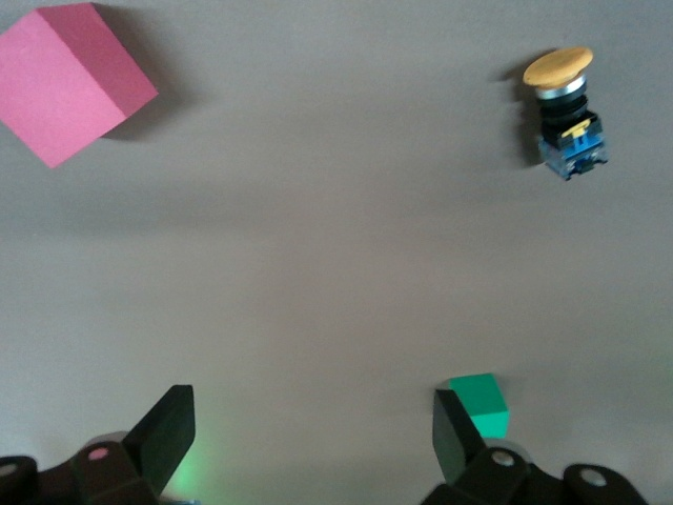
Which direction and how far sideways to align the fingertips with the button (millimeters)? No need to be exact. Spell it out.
right: one hundred fifty-seven millimetres
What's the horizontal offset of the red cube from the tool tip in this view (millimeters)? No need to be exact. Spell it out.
left: one hundred twenty-eight millimetres
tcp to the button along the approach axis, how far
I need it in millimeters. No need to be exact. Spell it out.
one hundred thirteen millimetres
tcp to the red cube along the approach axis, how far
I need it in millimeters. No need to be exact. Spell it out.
fifty-five millimetres
